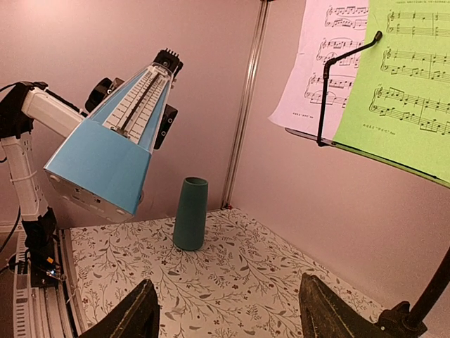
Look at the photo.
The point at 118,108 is 429 mm above the tabletop.
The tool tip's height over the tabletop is 378 mm.
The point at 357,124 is 459 mm above the tabletop.
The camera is 452 mm above the tabletop.
